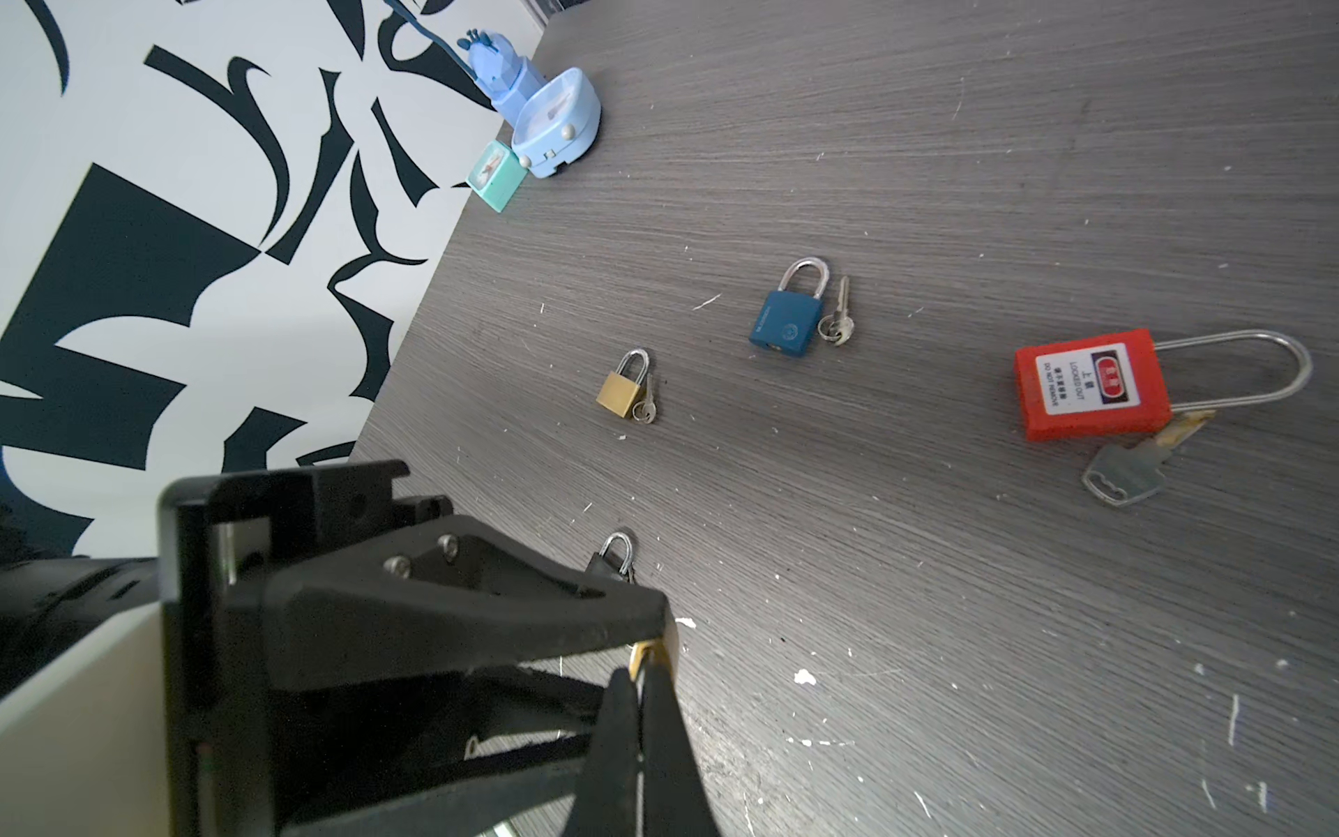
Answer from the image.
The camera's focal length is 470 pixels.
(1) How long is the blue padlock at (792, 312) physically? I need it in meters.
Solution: about 0.067 m
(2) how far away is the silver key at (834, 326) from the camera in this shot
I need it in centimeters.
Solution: about 29.5 cm
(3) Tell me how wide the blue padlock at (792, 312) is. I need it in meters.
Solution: about 0.036 m
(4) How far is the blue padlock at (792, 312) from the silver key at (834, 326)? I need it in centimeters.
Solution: about 2.7 cm
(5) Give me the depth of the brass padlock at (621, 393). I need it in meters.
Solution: about 0.368 m
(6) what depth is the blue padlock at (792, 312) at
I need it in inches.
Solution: about 11.9 in
